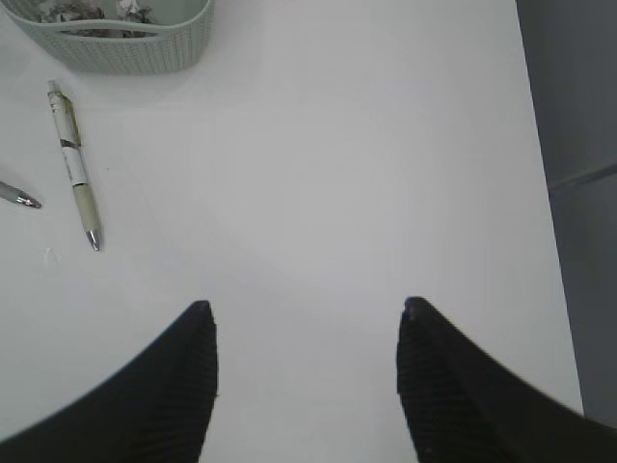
**lateral/vertical alignment correction for the basket at 172,47
Round it.**
10 centimeters to the left, 4 centimeters up

**How far must I push the gripper forward so the fingertips line up with the basket at 172,47? Round it.**
approximately 29 centimeters

**How far must I push the gripper forward so the fingertips line up with the white pen at 63,111? Round it.**
approximately 30 centimeters

**left shift needed to align gripper with the white pen at 63,111? (yes/no)**
yes

